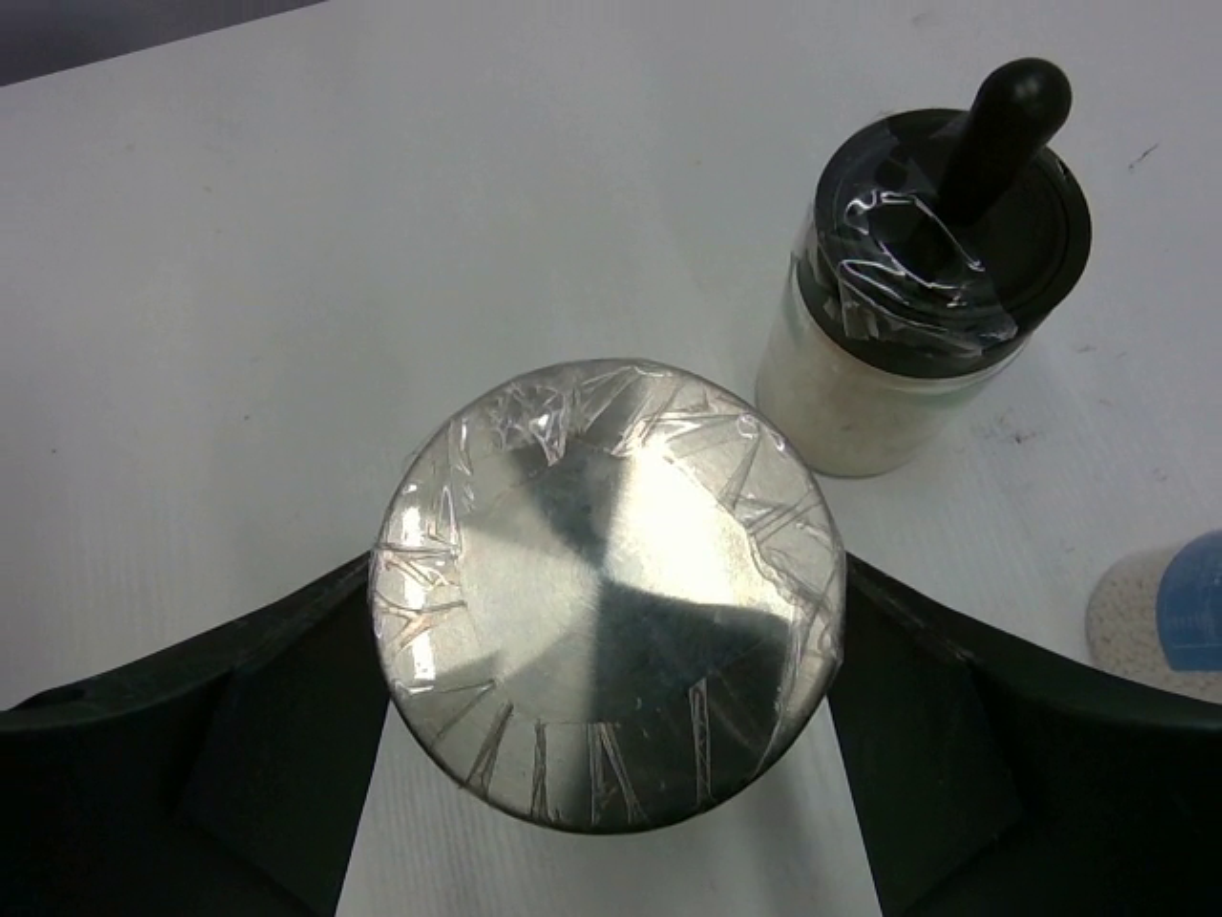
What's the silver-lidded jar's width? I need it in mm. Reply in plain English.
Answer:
It's about 66 millimetres across.
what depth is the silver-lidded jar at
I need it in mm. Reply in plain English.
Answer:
It's roughly 104 millimetres from the lens.
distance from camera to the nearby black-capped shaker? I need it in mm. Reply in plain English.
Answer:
The depth is 160 millimetres.
